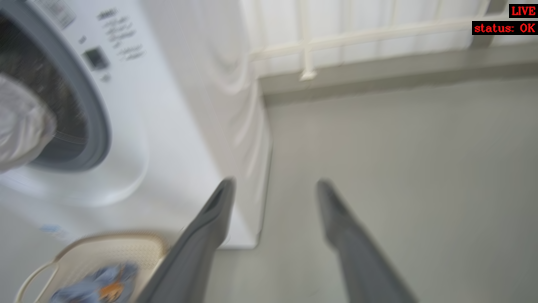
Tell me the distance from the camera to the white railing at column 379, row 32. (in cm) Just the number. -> 89
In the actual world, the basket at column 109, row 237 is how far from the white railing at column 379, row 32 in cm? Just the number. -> 118
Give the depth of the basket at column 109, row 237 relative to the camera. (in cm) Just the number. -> 44
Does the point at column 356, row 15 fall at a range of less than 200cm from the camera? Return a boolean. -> True
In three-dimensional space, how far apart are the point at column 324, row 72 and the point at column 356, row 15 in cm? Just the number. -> 27
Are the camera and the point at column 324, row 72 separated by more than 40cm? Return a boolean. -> True
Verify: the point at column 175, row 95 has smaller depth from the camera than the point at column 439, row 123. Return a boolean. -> True
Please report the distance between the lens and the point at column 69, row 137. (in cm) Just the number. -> 42
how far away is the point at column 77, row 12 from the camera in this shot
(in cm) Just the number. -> 20
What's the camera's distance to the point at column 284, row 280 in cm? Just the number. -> 42
